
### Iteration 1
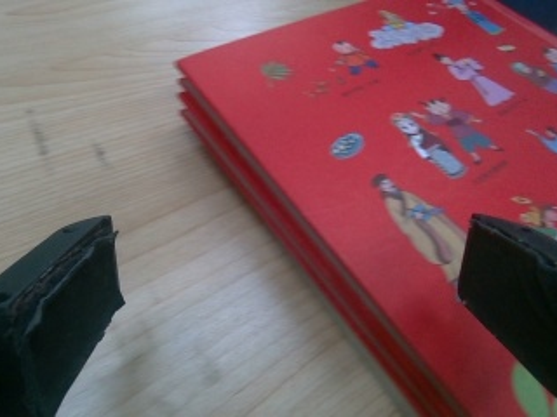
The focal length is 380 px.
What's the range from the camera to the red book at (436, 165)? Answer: ~14.0 centimeters

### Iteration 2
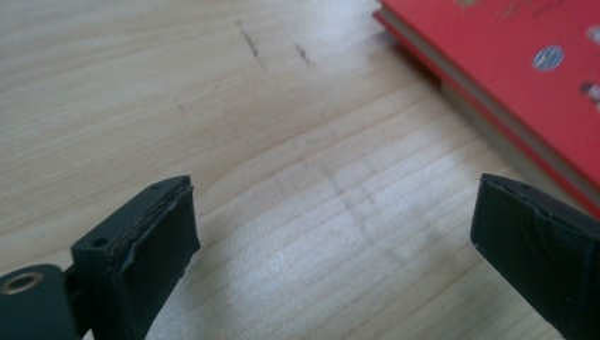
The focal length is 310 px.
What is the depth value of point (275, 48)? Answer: ~15.4 centimeters
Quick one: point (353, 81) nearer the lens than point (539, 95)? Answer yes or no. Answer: no
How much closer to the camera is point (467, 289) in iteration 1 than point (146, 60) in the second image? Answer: 5.9 centimeters
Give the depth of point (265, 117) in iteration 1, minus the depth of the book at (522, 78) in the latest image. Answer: 2.7 centimeters
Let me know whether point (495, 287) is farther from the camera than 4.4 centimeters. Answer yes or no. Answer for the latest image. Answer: yes
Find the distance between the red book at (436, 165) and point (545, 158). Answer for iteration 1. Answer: ~4.6 centimeters
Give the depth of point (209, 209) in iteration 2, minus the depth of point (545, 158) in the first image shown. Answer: -3.7 centimeters
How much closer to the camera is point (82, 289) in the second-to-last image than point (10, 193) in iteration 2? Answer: 4.6 centimeters
